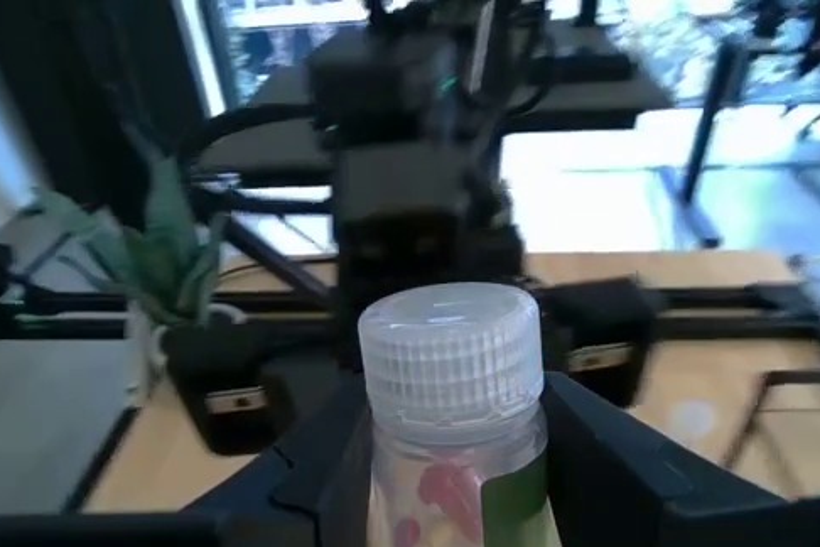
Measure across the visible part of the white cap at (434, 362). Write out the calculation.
True span ≈ 2.8 cm
Edge pixels: (364, 368), (541, 355)
Span in the image = √((541 - 364)² + (368 - 355)²) = 177 px
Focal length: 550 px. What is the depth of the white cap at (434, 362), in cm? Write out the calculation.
Distance from the camera = focal length × true span / span in the image = 550 × 2.8 / 177 = 8.7 cm
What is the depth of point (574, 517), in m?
0.082
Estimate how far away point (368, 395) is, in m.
0.091
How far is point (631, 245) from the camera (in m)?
2.243
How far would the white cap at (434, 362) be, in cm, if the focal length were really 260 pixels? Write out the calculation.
Distance from the camera = focal length × true span / span in the image = 260 × 2.8 / 177 = 4.1 cm
